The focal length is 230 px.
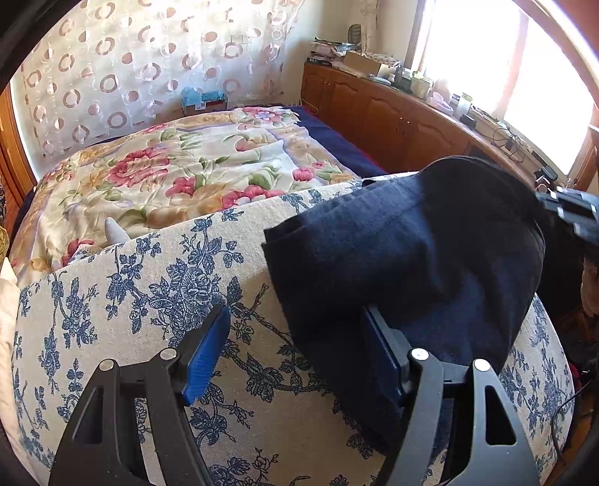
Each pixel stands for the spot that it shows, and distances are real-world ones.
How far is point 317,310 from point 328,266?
0.075 feet

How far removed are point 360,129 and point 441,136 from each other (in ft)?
1.981

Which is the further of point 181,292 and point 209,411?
point 181,292

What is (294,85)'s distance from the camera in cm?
163.3

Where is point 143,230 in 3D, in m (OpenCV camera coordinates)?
(-0.359, -0.054, 0.471)

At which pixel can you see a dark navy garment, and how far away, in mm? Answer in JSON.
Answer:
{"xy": [404, 262], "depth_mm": 116}

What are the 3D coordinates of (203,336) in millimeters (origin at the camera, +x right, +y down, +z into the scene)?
(-37, 35, 87)

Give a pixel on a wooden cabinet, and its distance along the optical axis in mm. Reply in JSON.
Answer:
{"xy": [397, 120], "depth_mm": 1121}

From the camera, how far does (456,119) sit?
92.7 cm

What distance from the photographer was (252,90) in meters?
1.508

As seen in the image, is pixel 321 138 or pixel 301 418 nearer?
pixel 301 418

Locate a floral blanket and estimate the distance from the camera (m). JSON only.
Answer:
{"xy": [180, 176], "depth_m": 0.580}

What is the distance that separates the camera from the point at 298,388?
110 mm

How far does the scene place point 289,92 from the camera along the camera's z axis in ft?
5.487

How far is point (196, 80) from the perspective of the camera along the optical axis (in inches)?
48.77

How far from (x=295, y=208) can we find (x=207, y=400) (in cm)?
15.7

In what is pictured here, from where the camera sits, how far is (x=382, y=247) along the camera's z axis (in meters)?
0.116

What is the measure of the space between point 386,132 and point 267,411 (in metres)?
1.518

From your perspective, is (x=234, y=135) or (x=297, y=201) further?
(x=234, y=135)

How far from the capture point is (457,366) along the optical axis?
65 mm
